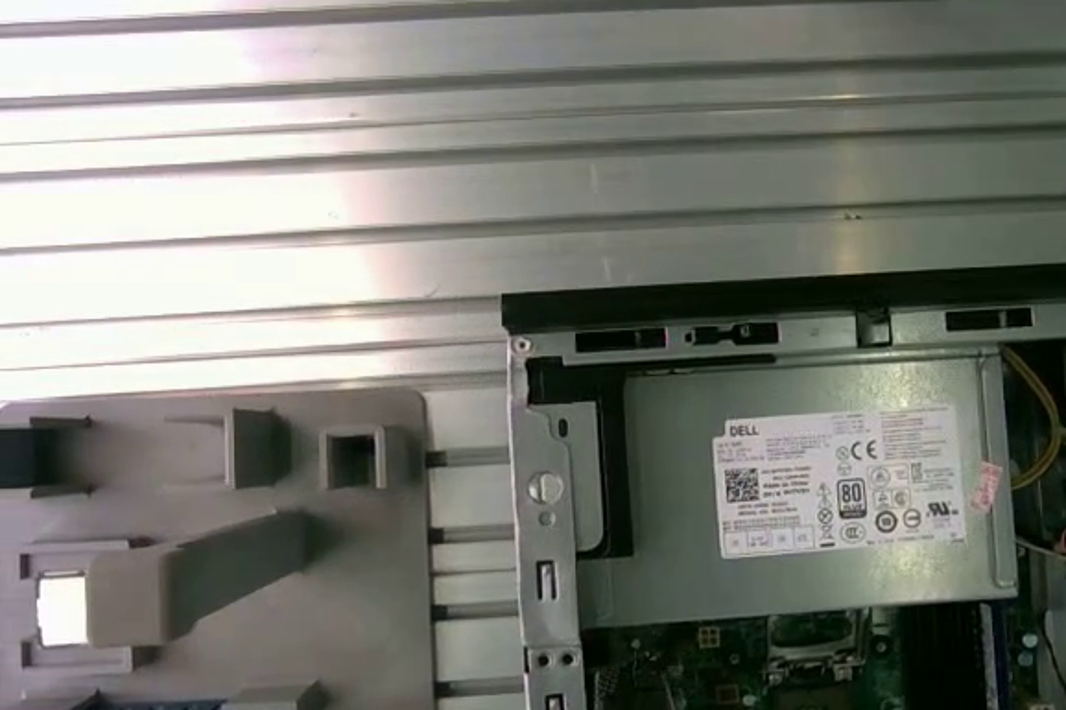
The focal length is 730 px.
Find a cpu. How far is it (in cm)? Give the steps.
Location: (59, 607)
Edge pixels: (59, 572), (63, 646)
Size in pixels = sqrt((63 - 59)^2 + (646 - 572)^2) = 74 px
True size ≈ 3.6 cm
Distance from the camera = focal length * true size / size in pixels = 730 * 3.6 / 74 = 35.5 cm
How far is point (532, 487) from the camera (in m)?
0.210
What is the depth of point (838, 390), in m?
0.226
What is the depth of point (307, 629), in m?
0.370
